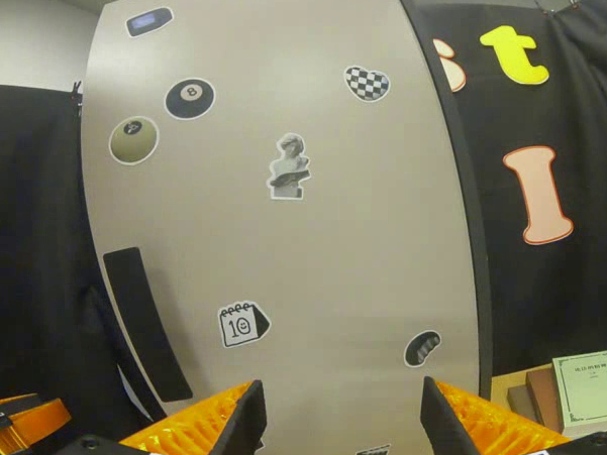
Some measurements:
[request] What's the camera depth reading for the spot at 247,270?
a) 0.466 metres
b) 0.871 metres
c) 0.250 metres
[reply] c
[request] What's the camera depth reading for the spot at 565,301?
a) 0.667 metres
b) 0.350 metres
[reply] a
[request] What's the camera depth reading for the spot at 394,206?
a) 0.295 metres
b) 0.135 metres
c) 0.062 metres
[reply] a
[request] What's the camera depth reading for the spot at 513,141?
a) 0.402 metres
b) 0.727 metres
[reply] b
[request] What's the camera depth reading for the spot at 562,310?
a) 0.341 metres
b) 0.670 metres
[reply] b
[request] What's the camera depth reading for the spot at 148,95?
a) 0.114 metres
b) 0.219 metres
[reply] b
